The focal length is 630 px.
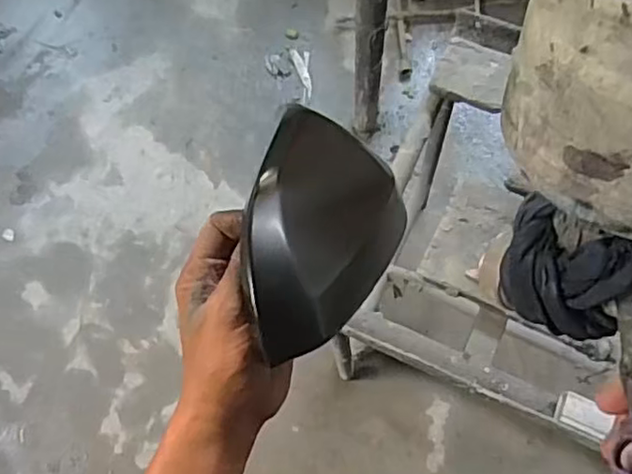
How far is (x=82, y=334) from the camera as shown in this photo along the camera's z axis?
1.51 m

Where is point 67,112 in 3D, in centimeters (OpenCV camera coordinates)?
(-65.7, -32.9, 168.0)

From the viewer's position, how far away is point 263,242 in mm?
366

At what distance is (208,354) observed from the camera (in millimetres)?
370

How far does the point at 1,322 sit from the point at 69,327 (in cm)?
17.6

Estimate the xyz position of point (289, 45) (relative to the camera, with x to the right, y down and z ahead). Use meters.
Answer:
(-0.072, -0.514, 1.701)

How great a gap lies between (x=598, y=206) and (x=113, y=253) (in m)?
1.50

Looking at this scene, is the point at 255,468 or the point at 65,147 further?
the point at 65,147

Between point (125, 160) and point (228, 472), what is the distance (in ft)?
4.47

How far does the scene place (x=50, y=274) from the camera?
1553mm

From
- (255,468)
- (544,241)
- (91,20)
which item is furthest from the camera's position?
(91,20)

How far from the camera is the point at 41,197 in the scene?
5.313 ft

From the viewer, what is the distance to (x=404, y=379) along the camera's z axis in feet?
4.65

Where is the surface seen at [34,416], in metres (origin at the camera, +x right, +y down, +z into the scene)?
(-0.652, 0.416, 1.468)

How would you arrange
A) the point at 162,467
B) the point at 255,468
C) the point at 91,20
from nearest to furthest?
1. the point at 162,467
2. the point at 255,468
3. the point at 91,20

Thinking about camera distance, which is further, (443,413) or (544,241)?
(443,413)

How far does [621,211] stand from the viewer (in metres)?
0.17

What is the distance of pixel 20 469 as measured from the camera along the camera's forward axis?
1.44 meters

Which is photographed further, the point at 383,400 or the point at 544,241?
the point at 383,400

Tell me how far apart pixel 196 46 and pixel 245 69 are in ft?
0.52

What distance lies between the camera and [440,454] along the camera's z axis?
1368mm

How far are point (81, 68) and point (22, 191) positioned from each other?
37.1 centimetres

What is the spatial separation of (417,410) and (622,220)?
1.29 meters
